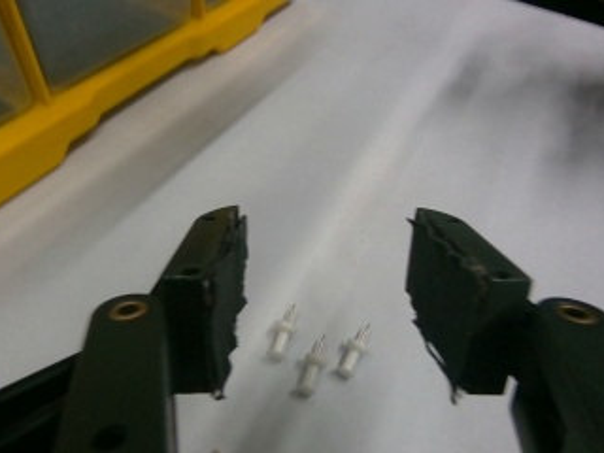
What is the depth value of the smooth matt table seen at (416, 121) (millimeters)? 268 millimeters
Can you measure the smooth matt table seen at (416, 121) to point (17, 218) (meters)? 0.228 meters
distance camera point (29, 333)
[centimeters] 14.4 centimeters
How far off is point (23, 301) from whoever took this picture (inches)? 5.9 inches
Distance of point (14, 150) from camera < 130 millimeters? no
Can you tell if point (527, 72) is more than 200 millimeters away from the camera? yes
